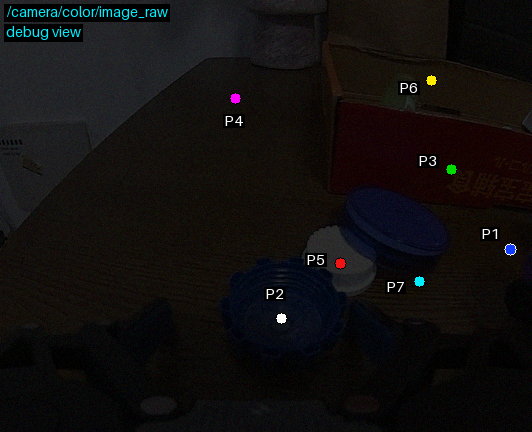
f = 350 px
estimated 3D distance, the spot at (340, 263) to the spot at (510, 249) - 137 mm
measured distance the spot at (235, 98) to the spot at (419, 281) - 309 mm
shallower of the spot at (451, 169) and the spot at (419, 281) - the spot at (419, 281)
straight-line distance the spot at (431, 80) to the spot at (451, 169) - 233 mm
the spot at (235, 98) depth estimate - 401 mm
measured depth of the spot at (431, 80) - 381 mm
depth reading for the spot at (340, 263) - 168 mm
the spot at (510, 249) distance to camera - 198 mm
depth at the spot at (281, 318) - 146 mm
